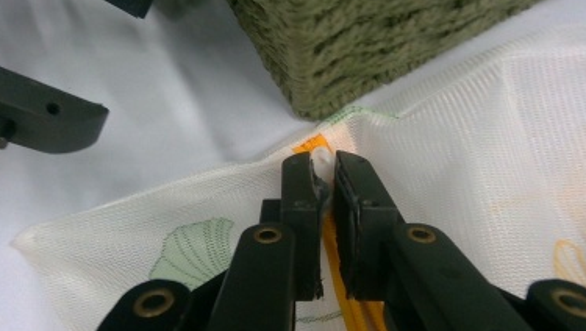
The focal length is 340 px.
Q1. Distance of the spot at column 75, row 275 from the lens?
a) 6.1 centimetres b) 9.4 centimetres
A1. b) 9.4 centimetres

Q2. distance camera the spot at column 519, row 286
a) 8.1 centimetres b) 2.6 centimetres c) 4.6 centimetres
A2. a) 8.1 centimetres

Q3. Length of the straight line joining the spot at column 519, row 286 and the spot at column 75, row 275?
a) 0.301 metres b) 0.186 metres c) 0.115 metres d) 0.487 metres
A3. c) 0.115 metres

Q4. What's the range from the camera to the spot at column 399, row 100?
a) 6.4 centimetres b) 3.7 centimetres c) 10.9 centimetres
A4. c) 10.9 centimetres

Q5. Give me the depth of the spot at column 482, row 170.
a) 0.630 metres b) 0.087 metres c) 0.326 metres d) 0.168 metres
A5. b) 0.087 metres

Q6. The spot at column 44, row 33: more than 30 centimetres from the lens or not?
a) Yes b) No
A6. b) No

